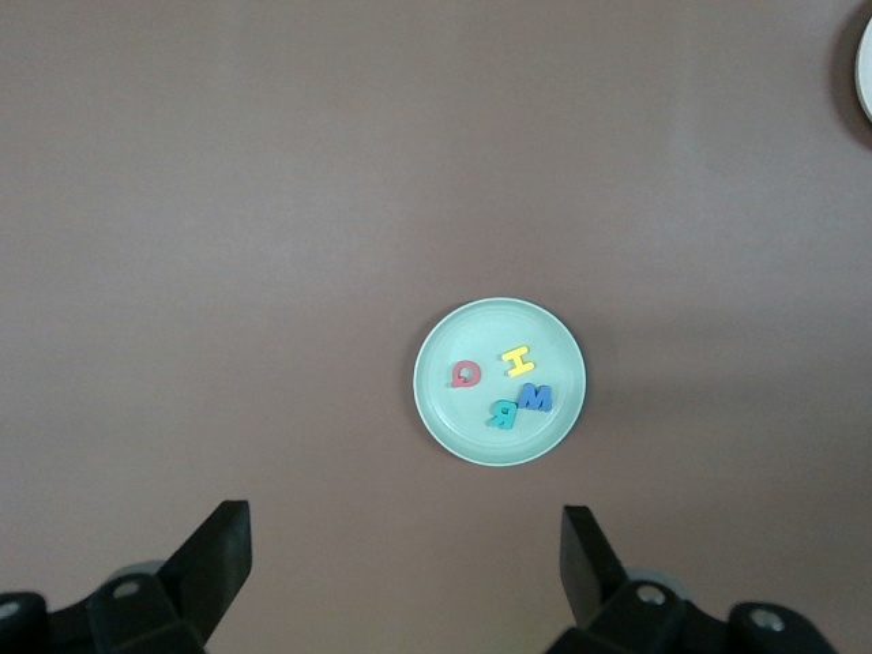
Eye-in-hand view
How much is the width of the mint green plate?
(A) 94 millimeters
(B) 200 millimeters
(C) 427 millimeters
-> (B)
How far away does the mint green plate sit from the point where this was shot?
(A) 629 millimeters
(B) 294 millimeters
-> (A)
